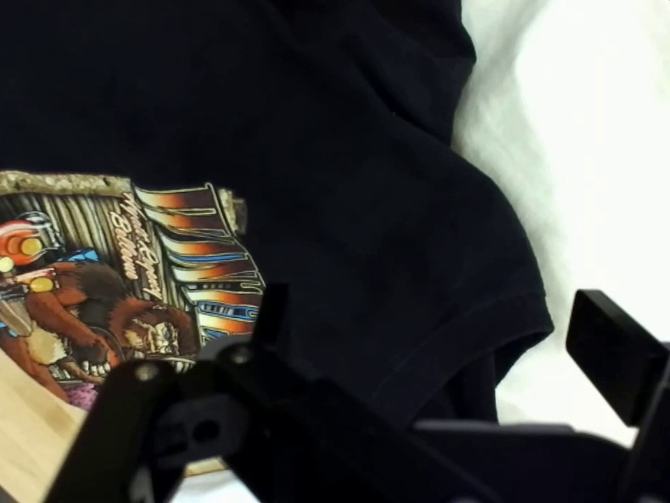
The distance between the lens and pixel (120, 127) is 24.8cm.
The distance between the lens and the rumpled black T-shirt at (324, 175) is 25.2cm.
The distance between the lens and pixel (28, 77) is 24.6cm.
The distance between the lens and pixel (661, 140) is 28.1cm.
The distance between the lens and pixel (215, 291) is 26.4cm.
